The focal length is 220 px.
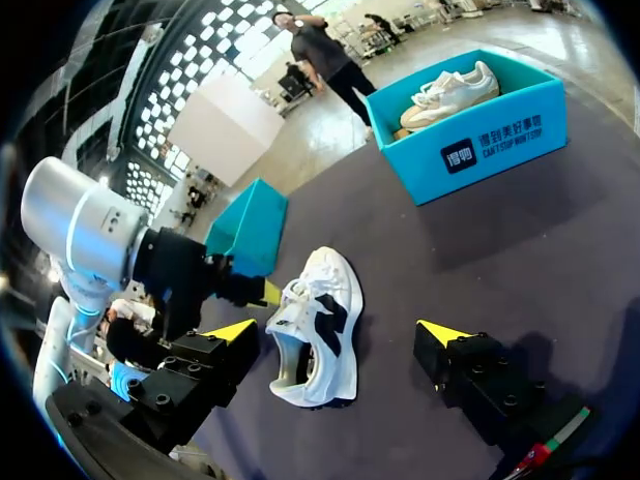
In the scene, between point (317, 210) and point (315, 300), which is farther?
point (317, 210)

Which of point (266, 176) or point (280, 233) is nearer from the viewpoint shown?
point (280, 233)

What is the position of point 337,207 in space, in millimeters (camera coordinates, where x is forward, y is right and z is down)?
(546, 43, -82)

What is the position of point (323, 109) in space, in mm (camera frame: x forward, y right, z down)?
(4377, 29, -3016)

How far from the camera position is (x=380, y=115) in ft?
1.618

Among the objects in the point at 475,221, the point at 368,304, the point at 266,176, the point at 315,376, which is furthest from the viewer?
the point at 266,176

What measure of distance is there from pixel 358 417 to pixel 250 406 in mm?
304

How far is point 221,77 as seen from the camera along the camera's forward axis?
14.144 ft

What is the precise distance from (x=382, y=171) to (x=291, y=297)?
14.24 inches

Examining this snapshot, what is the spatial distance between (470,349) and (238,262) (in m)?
0.570

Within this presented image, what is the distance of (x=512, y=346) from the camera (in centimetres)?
16.0

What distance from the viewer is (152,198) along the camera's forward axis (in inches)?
245.65

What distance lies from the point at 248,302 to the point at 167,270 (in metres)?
0.119

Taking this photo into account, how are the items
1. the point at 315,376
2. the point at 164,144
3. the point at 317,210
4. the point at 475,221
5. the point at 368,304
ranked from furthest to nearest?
the point at 164,144, the point at 317,210, the point at 368,304, the point at 475,221, the point at 315,376

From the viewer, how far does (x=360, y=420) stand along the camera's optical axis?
237 millimetres

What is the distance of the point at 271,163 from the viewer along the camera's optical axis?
4468 millimetres

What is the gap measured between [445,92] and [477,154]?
0.643 ft

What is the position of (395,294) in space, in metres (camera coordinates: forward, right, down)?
(0.320, 0.117, 0.085)

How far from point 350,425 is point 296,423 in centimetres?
12.1

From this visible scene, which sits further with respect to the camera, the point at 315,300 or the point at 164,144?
the point at 164,144

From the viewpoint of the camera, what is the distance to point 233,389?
7.4 cm

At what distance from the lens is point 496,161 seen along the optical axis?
0.849 ft

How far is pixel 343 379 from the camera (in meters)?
0.269
